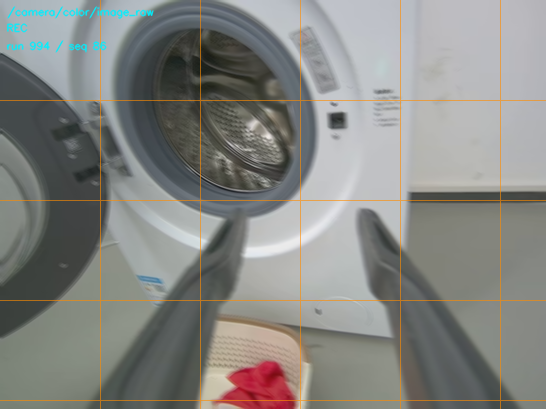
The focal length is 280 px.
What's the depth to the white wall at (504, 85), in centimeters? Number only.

74.3

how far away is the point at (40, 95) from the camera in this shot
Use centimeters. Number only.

43.6

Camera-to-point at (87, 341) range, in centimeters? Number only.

75.7

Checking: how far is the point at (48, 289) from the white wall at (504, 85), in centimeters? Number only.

119.8

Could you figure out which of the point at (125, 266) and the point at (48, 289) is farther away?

point at (125, 266)

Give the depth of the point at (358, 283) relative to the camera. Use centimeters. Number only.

51.2

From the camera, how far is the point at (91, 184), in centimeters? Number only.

51.3

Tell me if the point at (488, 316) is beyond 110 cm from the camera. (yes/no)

No

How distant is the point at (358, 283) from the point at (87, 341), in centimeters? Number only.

72.0

